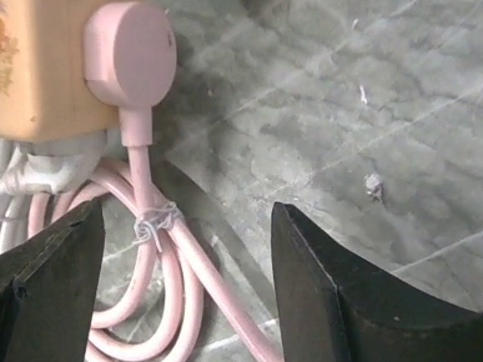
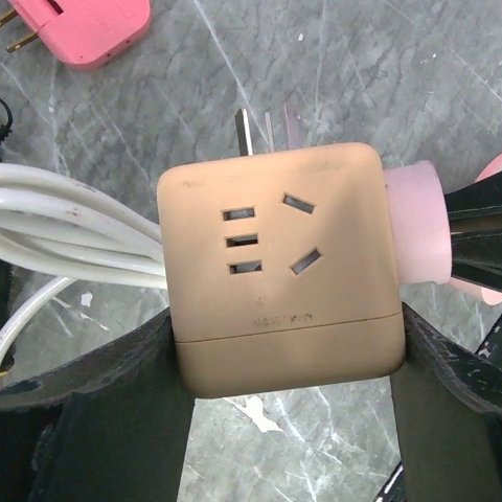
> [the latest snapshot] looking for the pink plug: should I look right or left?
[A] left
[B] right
[B]
